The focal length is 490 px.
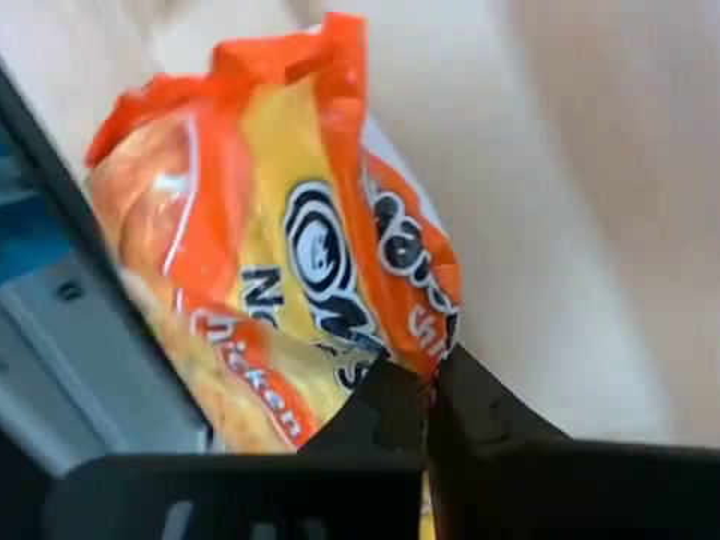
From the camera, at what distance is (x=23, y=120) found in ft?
0.497

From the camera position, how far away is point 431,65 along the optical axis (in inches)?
3.96

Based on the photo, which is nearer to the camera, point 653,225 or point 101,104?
point 653,225

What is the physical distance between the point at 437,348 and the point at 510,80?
0.055m

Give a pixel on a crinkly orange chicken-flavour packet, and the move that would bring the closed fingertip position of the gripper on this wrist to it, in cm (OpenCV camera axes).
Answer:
(270, 285), offset (-2.9, -1.6, -1.1)

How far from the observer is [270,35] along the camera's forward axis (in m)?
0.111

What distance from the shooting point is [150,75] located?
0.128 meters

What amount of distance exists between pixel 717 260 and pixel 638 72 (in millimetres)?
39

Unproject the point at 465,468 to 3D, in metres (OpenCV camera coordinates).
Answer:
(0.014, 0.027, 0.065)

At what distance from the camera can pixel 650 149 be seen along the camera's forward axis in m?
0.091

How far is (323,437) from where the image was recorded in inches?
2.45

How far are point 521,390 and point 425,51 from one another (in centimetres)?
8.2

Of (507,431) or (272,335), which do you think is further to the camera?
(272,335)

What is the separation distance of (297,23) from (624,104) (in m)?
0.070

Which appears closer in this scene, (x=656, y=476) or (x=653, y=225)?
(x=656, y=476)

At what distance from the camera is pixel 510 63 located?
0.095 meters

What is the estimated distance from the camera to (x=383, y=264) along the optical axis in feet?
0.292

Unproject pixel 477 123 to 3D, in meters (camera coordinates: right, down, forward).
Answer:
(0.024, -0.030, 0.101)
